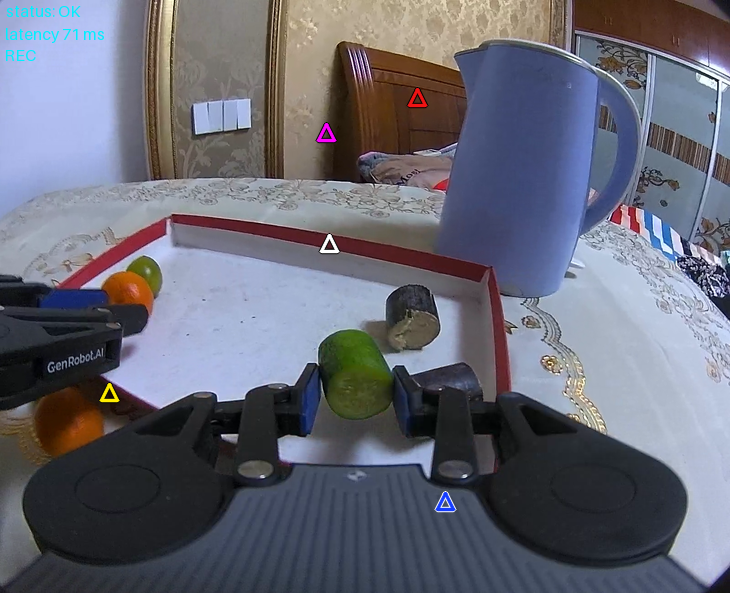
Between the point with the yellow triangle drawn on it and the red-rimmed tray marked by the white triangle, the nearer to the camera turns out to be the point with the yellow triangle drawn on it.
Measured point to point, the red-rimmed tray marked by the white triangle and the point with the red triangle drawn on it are 1174 millimeters apart.
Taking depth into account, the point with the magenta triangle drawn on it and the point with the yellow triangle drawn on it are 1122 millimeters apart.
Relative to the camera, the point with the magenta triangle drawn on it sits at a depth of 1102 millimeters.
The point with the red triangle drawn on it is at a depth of 1174 millimeters.
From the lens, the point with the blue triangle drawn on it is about 48 millimeters away.
